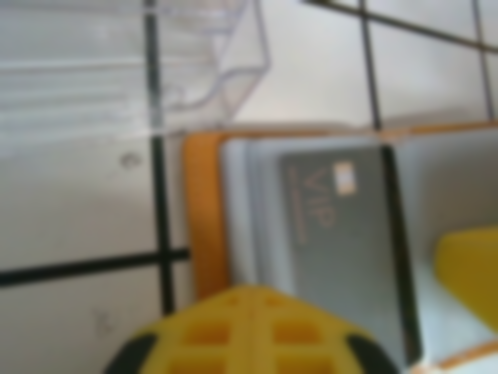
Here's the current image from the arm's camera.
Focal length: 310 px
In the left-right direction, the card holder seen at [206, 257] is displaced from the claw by 1.4 centimeters to the left.
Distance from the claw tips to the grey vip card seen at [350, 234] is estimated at 4.2 centimeters.
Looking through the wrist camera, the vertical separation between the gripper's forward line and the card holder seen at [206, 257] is 1.2 centimeters up.
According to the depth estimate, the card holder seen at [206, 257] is 9.4 centimeters from the camera.
